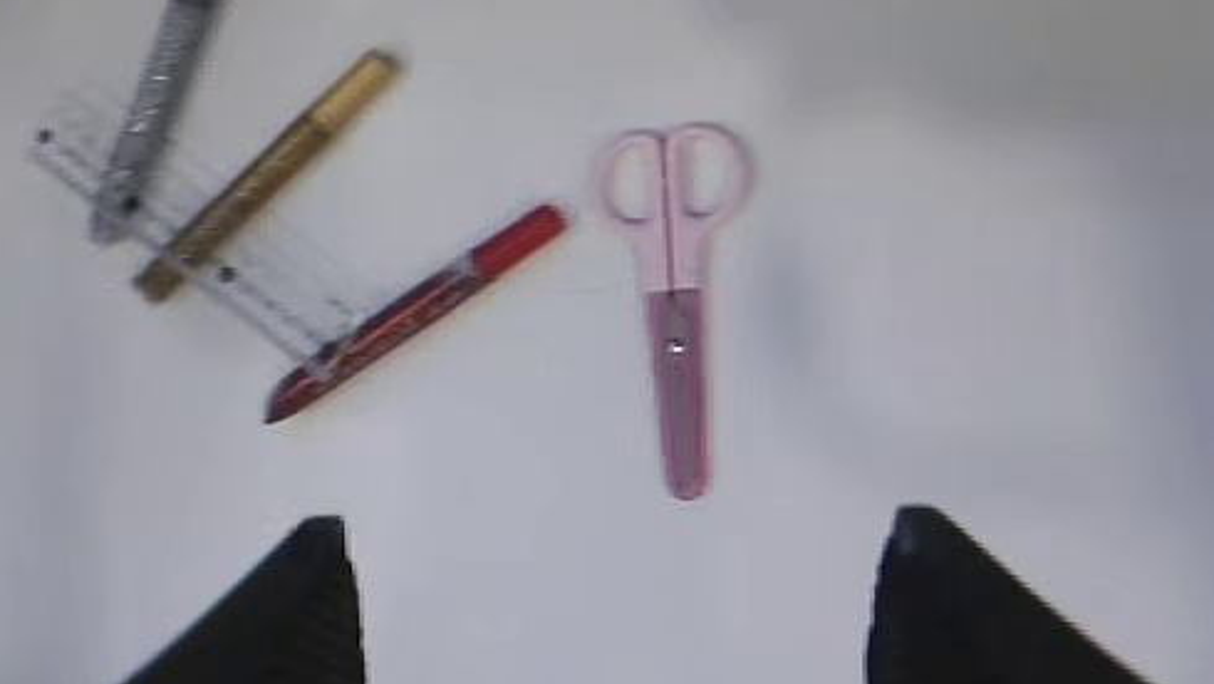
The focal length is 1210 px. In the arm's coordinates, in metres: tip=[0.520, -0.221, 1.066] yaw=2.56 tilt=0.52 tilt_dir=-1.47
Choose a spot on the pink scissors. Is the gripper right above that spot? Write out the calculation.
Pink scissors: at (677, 313)
Spot straight below the gripper: (887, 344)
Offset right in the image ~ -0.068 m
Offset up in the image ~ 0.009 m
Image right, in the arm's axes = (cos(yaw), sin(yaw)) = (cos(2.56), sin(2.56)) = (-0.836, 0.549)
Image up, in the arm's axes = (-sin(yaw), cos(yaw)) = (-0.549, -0.836)
Move = offset right * image right + offset up * image up = -0.068 * (-0.836, 0.549) + 0.009 * (-0.549, -0.836) = (0.052, -0.045) m
Goal = tip + move = (0.520, -0.221) + (0.052, -0.045) = (0.572, -0.266) m
Length of the move = sqrt(0.052**2 + (-0.045)**2) = 0.069 m
Lined up (within 0.02 m)? 0.069 >= 0.02, so no
